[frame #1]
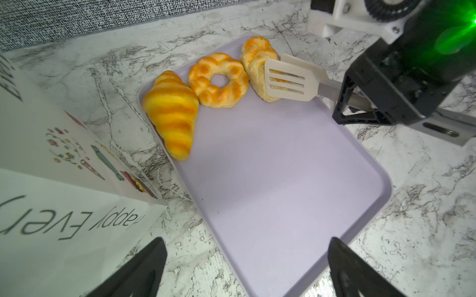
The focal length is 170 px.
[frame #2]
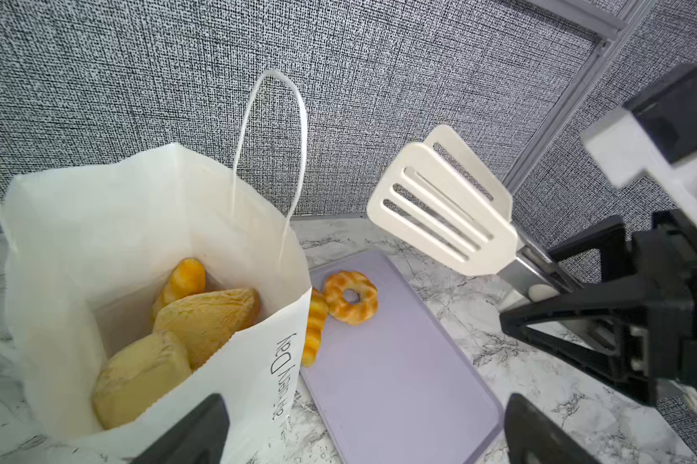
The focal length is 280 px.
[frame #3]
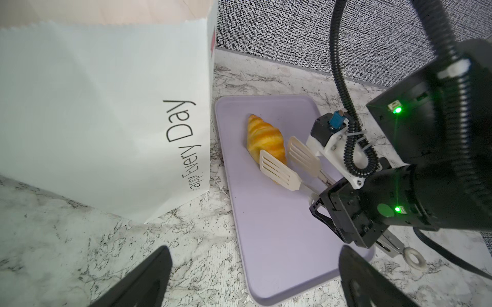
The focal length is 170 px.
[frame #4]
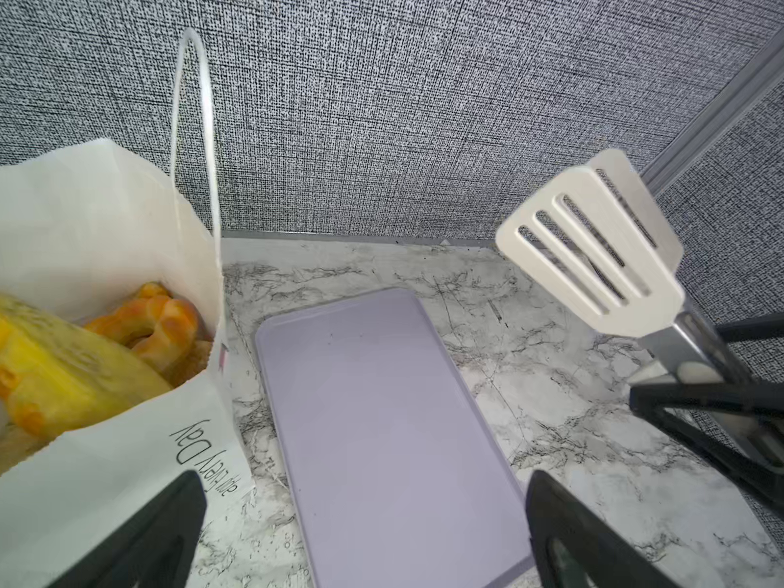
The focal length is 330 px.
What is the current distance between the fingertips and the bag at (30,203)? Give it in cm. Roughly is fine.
29
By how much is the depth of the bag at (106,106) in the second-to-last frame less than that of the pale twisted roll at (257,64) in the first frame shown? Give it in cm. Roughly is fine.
20
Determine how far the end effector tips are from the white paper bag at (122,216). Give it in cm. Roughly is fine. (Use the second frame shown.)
29
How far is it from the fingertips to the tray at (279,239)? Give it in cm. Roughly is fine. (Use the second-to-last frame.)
24
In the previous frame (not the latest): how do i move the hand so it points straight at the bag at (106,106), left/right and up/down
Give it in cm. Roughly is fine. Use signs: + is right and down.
[-7, -7]
